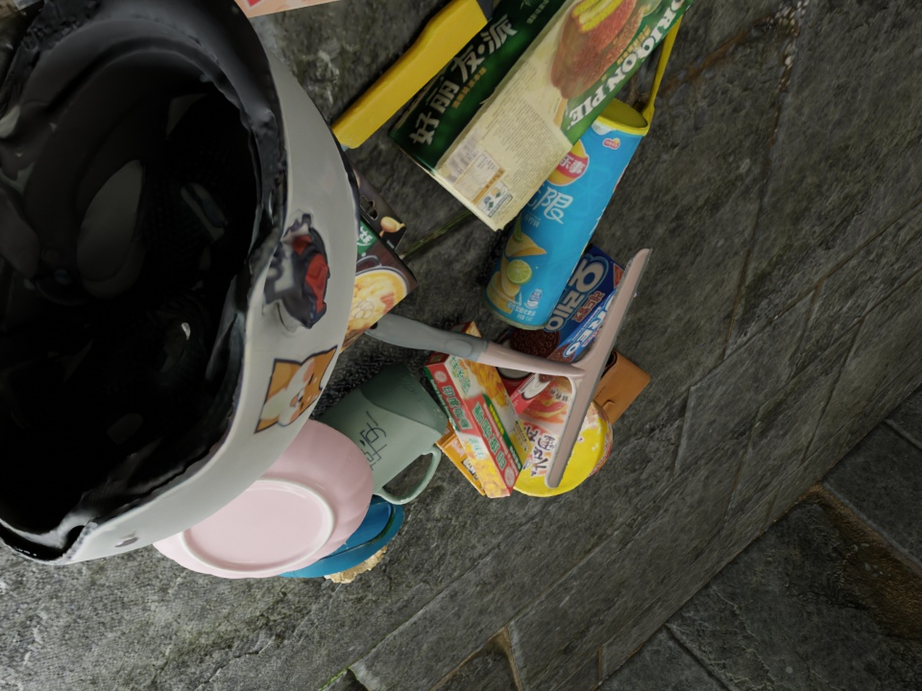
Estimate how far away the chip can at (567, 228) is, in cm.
78.3
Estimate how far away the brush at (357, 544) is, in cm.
84.9
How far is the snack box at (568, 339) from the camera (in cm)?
93.4
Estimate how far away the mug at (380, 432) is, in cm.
79.6
